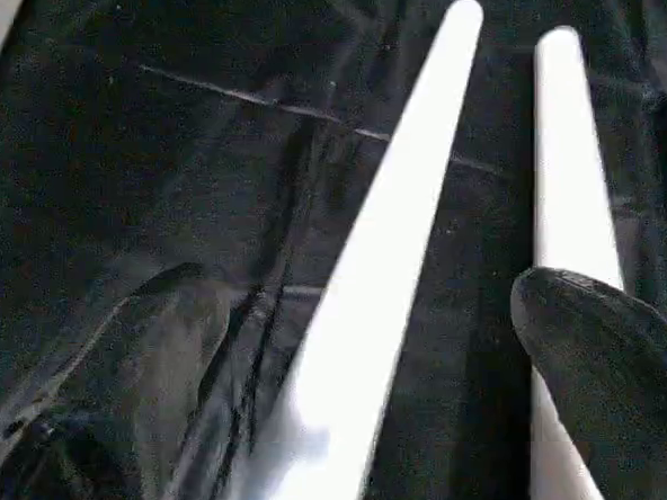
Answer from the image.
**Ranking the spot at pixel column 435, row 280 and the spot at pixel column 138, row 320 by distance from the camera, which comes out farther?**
the spot at pixel column 435, row 280

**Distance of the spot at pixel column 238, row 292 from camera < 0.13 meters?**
no

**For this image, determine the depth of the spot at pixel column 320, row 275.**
0.206 meters

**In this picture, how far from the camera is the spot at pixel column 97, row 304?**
0.190 meters

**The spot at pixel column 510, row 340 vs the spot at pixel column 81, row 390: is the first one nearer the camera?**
no

